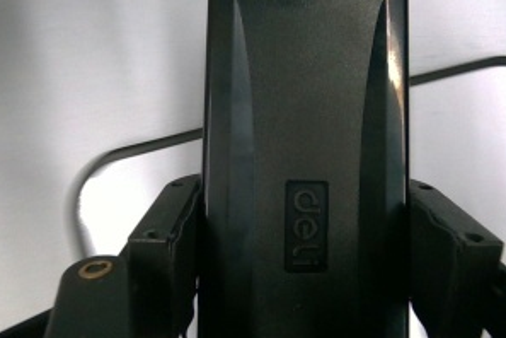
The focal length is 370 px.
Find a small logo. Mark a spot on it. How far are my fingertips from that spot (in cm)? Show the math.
Where the fingertips would meet: at (287, 195), depth ≈ 11.2 cm
Small logo: at (305, 205), depth ≈ 7.6 cm
Ahead = object depth - fingertip depth = 7.6 - 11.2 = -3.6 cm
Right of the fingertips ≈ 0.1 cm
Down from the fingertips ≈ 0.0 cm
Total distance = sqrt(ahead^2 + right^2 + down^2) = sqrt((-3.6)^2 + 0.1^2 + 0.0^2) = 3.6 cm
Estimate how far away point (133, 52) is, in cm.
11.8
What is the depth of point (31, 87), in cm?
11.5
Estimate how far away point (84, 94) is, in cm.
11.6
